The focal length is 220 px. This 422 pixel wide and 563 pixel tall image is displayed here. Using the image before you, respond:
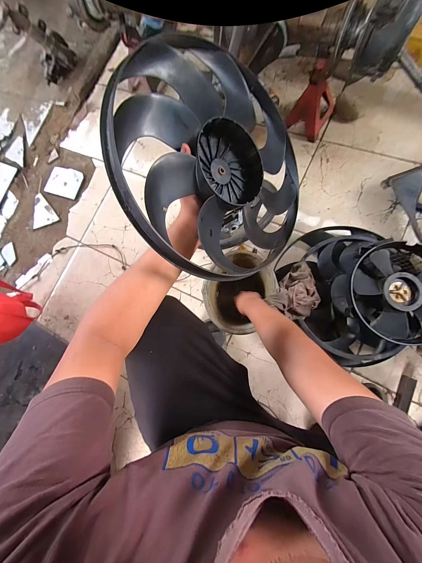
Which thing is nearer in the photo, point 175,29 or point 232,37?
point 232,37

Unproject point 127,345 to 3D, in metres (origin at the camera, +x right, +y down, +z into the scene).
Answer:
(-0.135, 0.103, 0.359)

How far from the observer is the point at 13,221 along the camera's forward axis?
1.09m

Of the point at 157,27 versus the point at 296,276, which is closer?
the point at 296,276

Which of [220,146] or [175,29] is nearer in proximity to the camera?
[220,146]

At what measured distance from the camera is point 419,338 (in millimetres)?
661

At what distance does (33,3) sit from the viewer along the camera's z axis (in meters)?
1.16

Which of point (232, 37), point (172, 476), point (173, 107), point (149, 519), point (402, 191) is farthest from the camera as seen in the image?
point (402, 191)

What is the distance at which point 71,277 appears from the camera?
989 mm

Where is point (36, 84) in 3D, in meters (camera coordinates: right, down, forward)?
(-0.864, -0.976, 1.107)

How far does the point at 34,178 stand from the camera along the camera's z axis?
3.564ft

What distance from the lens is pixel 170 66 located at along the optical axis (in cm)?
31.2

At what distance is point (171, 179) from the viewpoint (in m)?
0.32

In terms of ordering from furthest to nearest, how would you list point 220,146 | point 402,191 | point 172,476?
point 402,191 > point 220,146 > point 172,476

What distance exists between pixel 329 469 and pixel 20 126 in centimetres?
170.6

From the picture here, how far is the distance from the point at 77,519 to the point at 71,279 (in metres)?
0.98

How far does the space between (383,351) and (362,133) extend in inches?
31.53

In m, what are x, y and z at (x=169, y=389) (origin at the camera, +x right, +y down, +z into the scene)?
(-0.078, 0.200, 0.414)

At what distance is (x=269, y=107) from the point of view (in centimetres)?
43.5

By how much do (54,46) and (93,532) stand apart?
1.62 meters

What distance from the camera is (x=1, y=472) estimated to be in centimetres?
18.9

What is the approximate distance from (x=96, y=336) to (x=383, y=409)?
0.40 m

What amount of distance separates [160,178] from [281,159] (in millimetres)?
274
